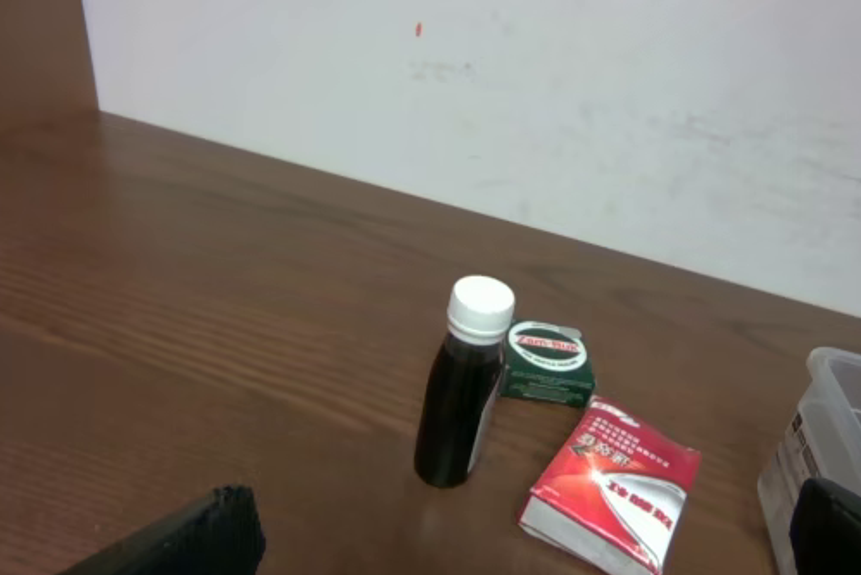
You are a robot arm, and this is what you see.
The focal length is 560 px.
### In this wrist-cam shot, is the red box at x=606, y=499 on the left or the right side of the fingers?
right

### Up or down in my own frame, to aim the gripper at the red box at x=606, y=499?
down

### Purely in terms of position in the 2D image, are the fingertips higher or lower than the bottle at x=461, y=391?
lower

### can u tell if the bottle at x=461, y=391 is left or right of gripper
left

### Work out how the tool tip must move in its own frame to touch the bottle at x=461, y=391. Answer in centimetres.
left 2 centimetres, then down 8 centimetres, then forward 15 centimetres

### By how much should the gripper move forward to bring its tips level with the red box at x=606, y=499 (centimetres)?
13 centimetres

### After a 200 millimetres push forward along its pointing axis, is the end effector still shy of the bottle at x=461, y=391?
no

